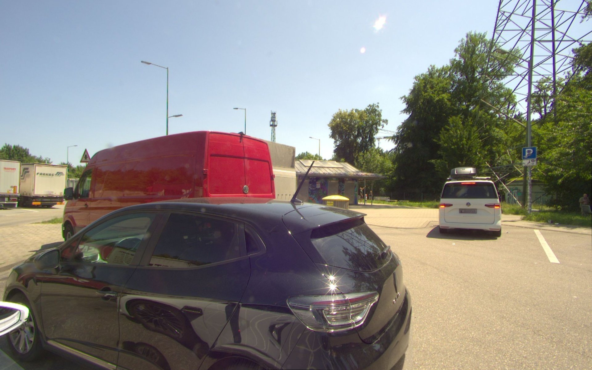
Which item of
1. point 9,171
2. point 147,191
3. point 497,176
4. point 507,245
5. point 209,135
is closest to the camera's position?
point 209,135

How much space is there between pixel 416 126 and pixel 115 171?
50.0m

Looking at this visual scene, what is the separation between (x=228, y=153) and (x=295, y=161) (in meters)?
4.57

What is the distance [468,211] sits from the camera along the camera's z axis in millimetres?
9977

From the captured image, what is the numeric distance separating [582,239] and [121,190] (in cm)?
1336

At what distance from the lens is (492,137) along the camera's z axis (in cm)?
4830

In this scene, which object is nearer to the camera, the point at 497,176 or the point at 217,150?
the point at 217,150

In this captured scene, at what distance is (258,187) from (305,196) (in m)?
23.4

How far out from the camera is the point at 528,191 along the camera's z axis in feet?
115

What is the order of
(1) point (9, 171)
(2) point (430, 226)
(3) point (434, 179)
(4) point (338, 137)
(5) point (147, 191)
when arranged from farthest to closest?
(4) point (338, 137) → (3) point (434, 179) → (1) point (9, 171) → (2) point (430, 226) → (5) point (147, 191)

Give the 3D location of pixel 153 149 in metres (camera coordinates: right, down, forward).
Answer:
(-2.73, -0.76, 5.79)

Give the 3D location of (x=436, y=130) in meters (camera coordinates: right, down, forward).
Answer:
(23.77, -9.72, 51.30)

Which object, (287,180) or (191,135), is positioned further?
(287,180)

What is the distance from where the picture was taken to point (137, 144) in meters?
6.27

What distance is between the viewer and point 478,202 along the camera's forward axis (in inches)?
386

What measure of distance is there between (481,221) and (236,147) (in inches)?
333

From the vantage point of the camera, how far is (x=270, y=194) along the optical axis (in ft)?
20.1

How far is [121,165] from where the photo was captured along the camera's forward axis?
6556mm

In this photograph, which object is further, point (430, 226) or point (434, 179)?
point (434, 179)

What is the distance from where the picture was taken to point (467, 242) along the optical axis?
9012 mm

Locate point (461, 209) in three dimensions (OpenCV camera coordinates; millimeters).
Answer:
(5472, 607, 10049)

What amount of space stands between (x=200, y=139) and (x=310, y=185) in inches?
969

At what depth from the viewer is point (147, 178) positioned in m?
5.81
